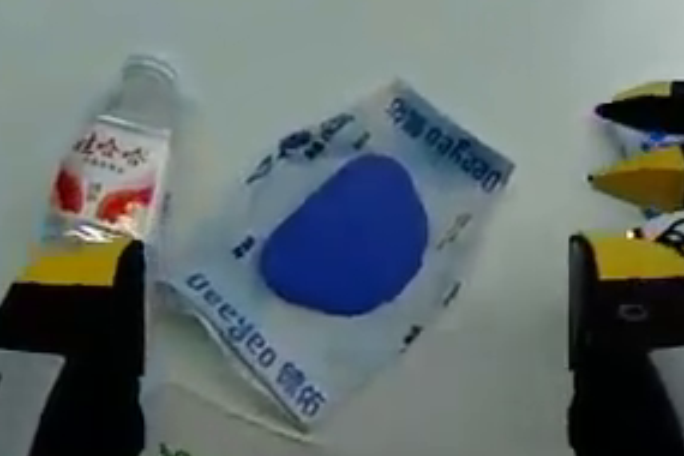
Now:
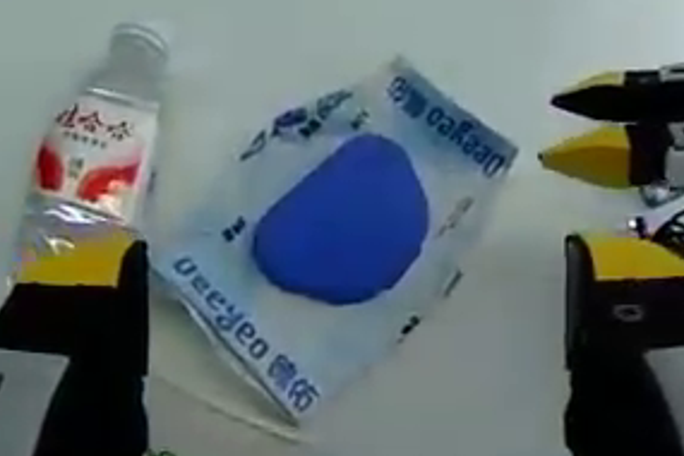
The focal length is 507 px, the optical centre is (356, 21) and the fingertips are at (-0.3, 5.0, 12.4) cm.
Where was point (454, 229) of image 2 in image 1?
[453, 242]
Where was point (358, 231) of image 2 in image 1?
[360, 246]
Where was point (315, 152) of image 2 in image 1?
[319, 172]
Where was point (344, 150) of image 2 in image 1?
[346, 169]
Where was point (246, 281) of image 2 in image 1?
[255, 295]
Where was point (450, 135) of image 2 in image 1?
[448, 153]
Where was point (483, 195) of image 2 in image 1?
[481, 210]
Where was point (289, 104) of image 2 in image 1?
[293, 127]
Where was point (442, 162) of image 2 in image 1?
[441, 179]
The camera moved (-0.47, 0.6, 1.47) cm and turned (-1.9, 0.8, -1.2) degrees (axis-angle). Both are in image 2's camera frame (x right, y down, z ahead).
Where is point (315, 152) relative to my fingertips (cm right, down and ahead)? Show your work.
Match in image 1: (319, 172)
Lens distortion: small
With the camera's turn undone = (319, 172) rotated by (1.9, -0.8, 1.2) degrees = (309, 153)
Shift in x = 309 − 315 = -6 px, too small to triangulate
Depth by eye ≈ 27.4 cm
Right of the camera ≈ -2.3 cm
Down from the camera ≈ 7.3 cm
Offset = (right, down, depth) − fingertips = (-2.3, 7.3, 27.4) − (-0.3, 5.0, 12.4) = (-2.0, 2.3, 15.0) cm
Between the fingers? no
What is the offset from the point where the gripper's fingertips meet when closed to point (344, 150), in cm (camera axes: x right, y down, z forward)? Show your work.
Match in image 1: (346, 169)
Lens distortion: small
With the camera's turn undone = (346, 169) rotated by (1.9, -0.8, 1.2) degrees = (336, 151)
Shift in x = 336 − 344 = -8 px, too small to triangulate
Depth by eye ≈ 28.0 cm
Right of the camera ≈ -0.7 cm
Down from the camera ≈ 7.3 cm
Offset = (right, down, depth) − fingertips = (-0.7, 7.3, 28.0) − (-0.3, 5.0, 12.4) = (-0.4, 2.3, 15.6) cm
Between the fingers? no
